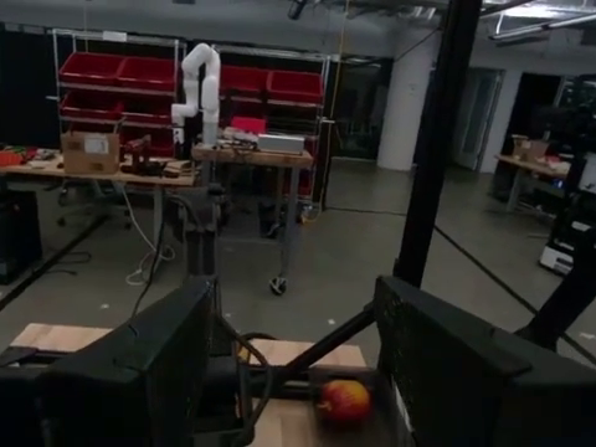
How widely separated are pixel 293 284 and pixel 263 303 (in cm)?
38.2

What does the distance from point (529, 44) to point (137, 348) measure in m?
7.010

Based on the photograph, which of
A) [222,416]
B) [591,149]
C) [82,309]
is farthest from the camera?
[591,149]

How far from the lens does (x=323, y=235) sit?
4.208m

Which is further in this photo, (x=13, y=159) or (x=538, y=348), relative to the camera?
(x=13, y=159)

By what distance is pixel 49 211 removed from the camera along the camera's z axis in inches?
153.49

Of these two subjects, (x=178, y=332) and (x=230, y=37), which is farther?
(x=230, y=37)

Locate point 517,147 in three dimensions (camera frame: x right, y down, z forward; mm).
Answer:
(2964, -1038, 5699)

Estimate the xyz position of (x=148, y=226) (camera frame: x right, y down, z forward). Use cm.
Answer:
(-139.6, 2.9, 364.1)

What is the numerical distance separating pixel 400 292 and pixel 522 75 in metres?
6.993

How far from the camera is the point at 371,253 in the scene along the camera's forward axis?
3.881m

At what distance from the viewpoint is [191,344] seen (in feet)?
0.262

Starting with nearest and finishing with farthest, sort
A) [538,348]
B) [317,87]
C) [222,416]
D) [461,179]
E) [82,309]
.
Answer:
[538,348] < [222,416] < [82,309] < [317,87] < [461,179]

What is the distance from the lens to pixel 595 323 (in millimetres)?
3165

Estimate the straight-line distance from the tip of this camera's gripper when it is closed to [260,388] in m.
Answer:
0.718

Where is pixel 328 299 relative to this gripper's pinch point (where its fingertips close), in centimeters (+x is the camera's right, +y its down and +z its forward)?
(21.0, 53.0, 281.1)

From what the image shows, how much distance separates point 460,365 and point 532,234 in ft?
18.671

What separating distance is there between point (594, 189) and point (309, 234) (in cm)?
252.4

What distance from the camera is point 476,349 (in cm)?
6.9

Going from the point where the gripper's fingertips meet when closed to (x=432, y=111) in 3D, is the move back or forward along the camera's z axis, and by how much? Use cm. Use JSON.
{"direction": "forward", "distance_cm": 51.8}

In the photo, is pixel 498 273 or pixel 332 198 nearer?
pixel 498 273

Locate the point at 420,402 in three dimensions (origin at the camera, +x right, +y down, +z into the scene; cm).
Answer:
(2.6, 3.8, 8.6)

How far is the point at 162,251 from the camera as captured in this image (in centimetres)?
325.6

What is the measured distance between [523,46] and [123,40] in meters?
5.267

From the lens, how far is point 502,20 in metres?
5.656

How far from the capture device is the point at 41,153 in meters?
2.939

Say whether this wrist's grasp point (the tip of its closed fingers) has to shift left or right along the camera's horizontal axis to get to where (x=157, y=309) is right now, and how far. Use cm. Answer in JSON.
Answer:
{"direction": "left", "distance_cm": 3.0}
